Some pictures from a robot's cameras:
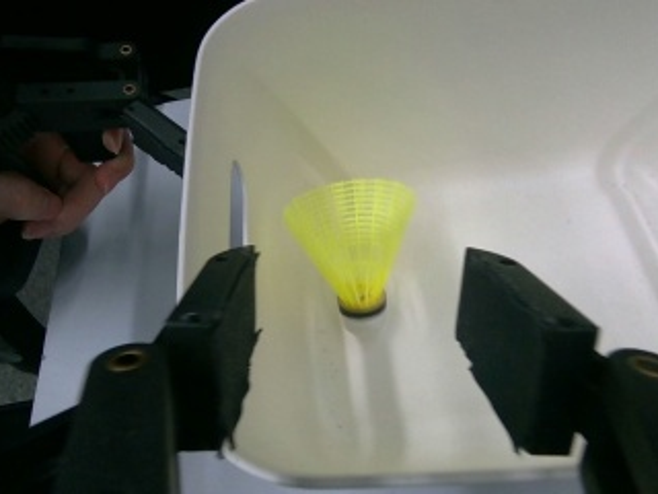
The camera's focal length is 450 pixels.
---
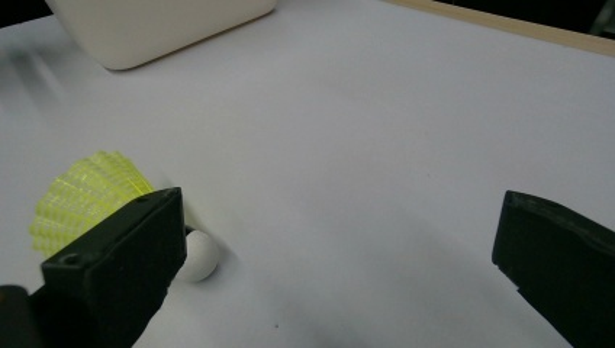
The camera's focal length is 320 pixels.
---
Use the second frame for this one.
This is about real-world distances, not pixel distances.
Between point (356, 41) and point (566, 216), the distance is thirteen inches.
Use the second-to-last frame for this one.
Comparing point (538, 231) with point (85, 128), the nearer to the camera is point (85, 128).
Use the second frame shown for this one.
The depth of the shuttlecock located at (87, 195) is six inches.
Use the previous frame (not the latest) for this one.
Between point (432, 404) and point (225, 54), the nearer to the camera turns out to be point (225, 54).
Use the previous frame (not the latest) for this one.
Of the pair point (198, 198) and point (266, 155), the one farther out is point (266, 155).
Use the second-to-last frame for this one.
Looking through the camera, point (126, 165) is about nine inches away.
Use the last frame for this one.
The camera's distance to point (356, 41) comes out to fourteen inches.
